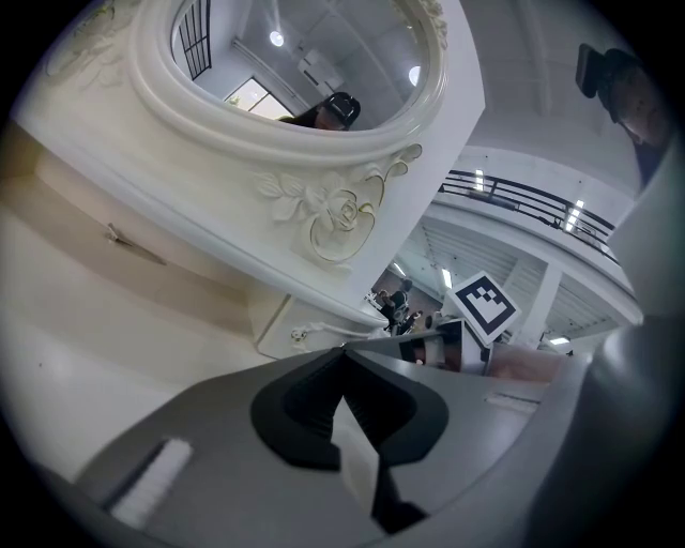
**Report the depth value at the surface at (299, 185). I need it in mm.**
I'd estimate 203 mm.

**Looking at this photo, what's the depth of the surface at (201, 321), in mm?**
About 127 mm.

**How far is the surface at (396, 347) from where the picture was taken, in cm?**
The camera is 14.7 cm from the surface at (396, 347).

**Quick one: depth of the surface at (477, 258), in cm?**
Close to 278.2 cm.

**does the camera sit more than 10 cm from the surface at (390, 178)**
Yes

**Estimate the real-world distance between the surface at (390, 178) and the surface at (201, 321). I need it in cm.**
About 36.7 cm.

